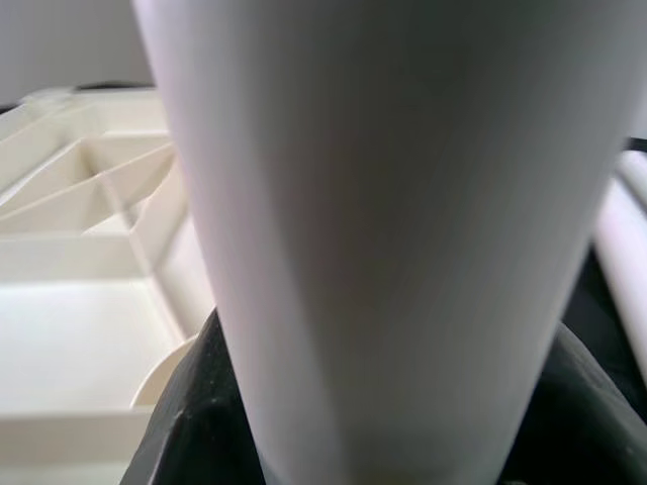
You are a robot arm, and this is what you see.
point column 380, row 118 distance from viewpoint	1.6 in
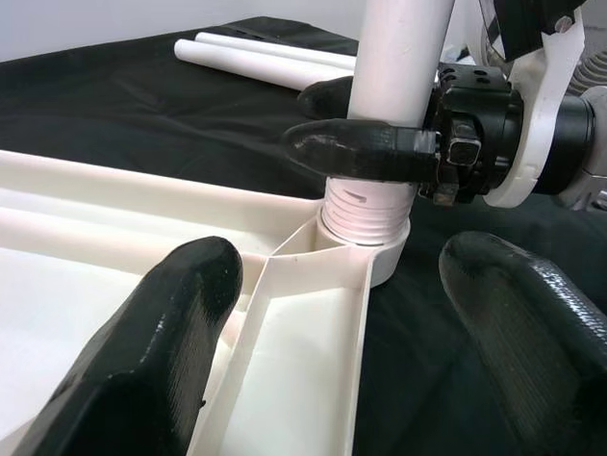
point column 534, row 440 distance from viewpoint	2.6 in
